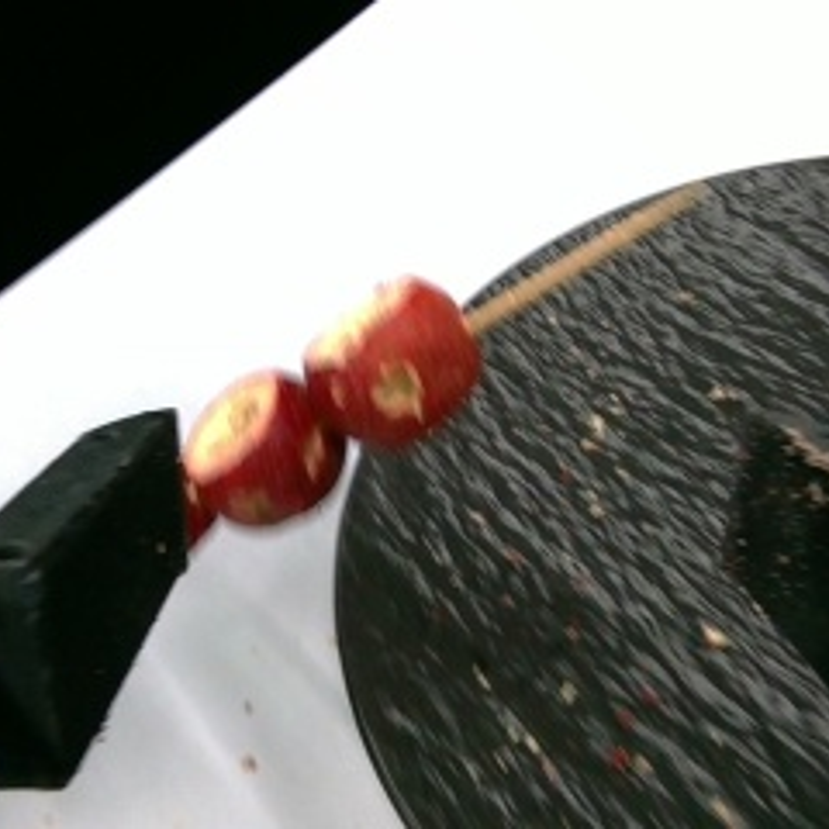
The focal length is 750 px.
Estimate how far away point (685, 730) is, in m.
0.140
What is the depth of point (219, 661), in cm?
20.7
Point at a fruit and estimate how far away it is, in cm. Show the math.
Position in the image: (395, 364)
Edge pixels: (327, 424), (460, 314)
Apparent span = sqrt((460 - 327)^2 + (424 - 314)^2) = 173 px
Physical span: about 3.1 cm
Distance from the camera = focal length * physical span / apparent span = 750 * 3.1 / 173 = 13.4 cm
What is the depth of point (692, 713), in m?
0.142
